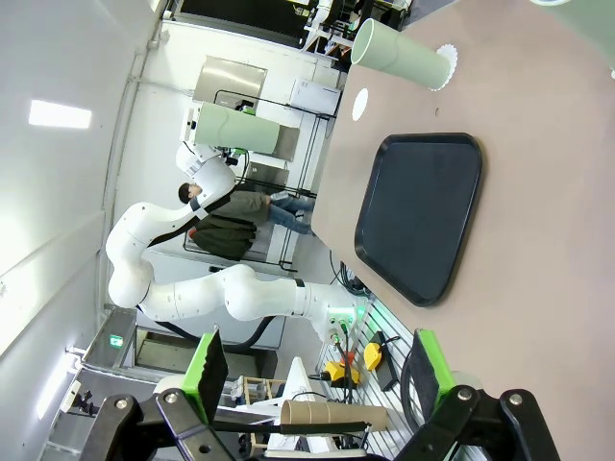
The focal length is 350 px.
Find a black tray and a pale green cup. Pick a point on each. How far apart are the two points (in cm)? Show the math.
Black tray: at (415, 215), depth ≈ 56.9 cm
Pale green cup: at (381, 50), depth ≈ 48.2 cm
Difference in the image plane ≈ 26.3 cm
Depth difference = 56.9 - 48.2 = 8.7 cm
Total distance = sqrt(difference in the image plane^2 + depth difference^2) = sqrt(26.3^2 + 8.7^2) = 27.7 cm
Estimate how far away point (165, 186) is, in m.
4.13
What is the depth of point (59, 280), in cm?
274.9
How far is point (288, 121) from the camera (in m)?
4.25
